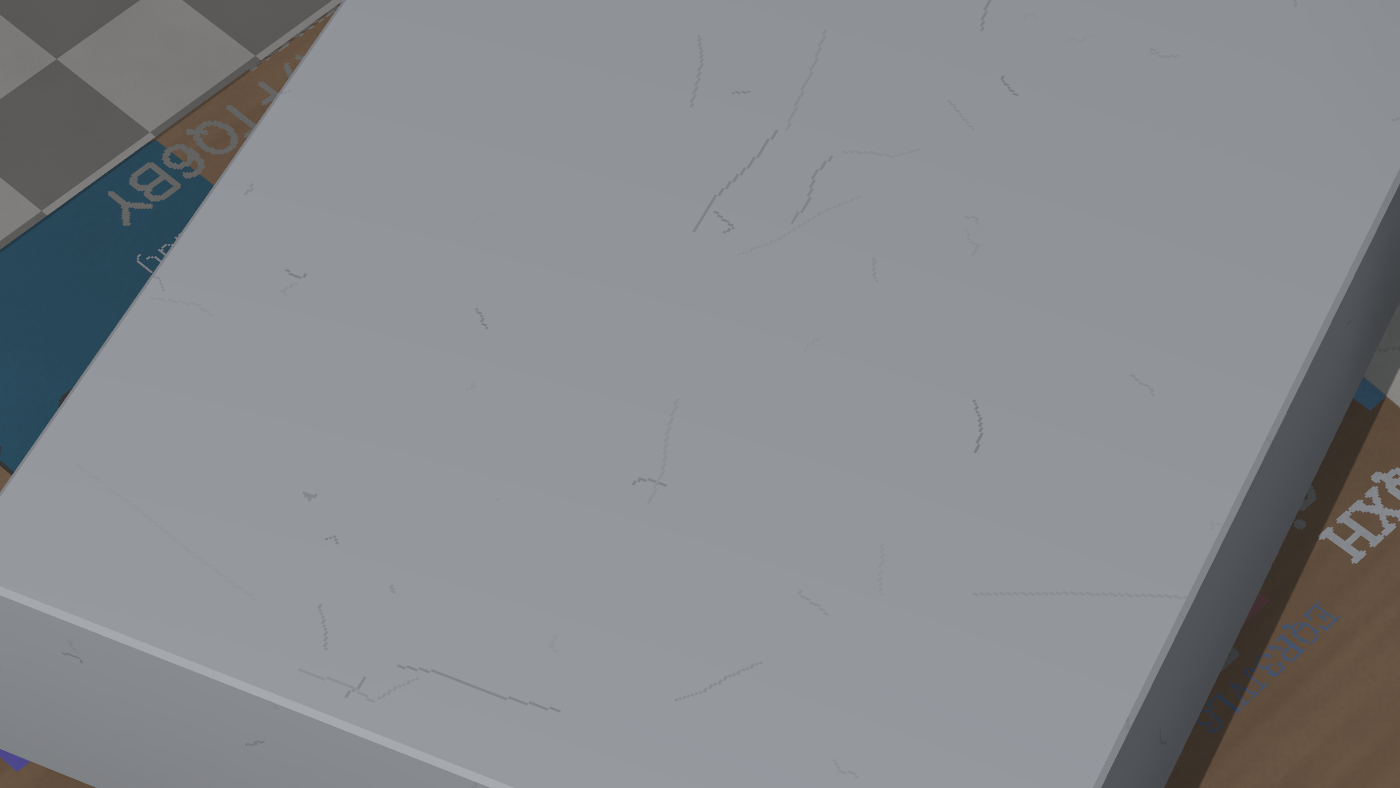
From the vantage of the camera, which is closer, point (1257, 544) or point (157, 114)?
point (1257, 544)

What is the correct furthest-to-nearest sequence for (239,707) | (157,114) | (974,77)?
(157,114) → (974,77) → (239,707)

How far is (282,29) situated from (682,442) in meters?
1.213

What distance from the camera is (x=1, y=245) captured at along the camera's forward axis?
174.8 cm

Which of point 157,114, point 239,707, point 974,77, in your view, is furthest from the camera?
point 157,114

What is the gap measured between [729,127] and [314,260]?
0.062 m

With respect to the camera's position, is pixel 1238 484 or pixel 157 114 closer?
pixel 1238 484

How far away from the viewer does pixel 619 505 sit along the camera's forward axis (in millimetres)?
614

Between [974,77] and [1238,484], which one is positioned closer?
[1238,484]

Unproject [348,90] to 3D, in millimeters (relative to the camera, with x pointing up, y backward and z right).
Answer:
(43, -659, -50)

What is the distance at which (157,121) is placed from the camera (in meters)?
1.785

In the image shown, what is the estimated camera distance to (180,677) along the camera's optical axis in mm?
602

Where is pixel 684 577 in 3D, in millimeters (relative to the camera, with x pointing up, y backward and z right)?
(-24, -607, -2)

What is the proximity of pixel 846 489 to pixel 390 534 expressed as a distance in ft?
0.197

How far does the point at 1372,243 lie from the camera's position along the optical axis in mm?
643

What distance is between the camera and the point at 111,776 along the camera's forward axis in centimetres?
63.1

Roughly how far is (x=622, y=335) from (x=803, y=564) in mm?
45

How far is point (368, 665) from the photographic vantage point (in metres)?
0.599

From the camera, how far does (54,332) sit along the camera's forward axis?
2.251 ft

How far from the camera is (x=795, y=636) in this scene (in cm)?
60.1

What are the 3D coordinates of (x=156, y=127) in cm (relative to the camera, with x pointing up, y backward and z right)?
(10.2, -178.3, -20.7)

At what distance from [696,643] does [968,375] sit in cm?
5.7

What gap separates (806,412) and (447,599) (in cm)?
5.6
